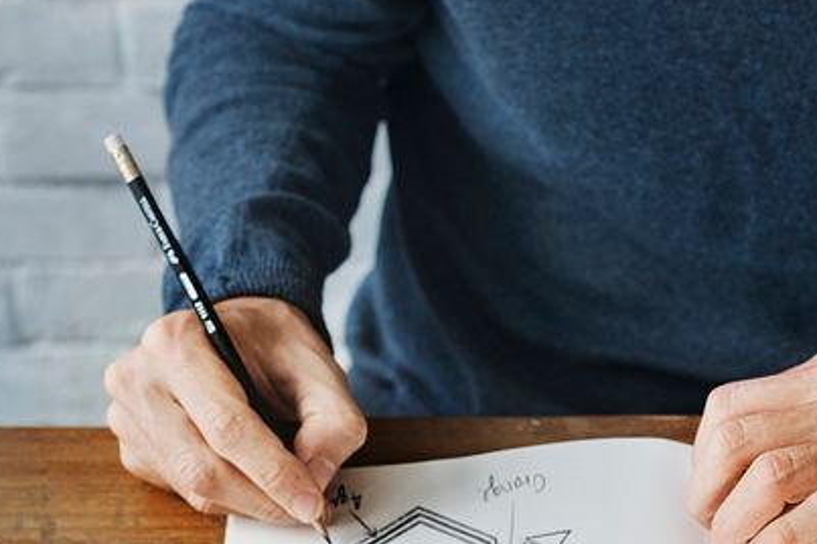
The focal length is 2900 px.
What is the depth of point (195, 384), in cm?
119.9
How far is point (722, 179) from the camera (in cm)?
139.7
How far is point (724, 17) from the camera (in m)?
1.34
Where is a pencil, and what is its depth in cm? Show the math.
Pixel: (199, 301)
Edges: (110, 134), (333, 540)
Apparent size = √((333 − 110)² + (540 − 134)²) = 463 px
Real size ≈ 19.1 cm
Depth = focal length × real size / apparent size = 2900 × 19.1 / 463 = 119.6 cm
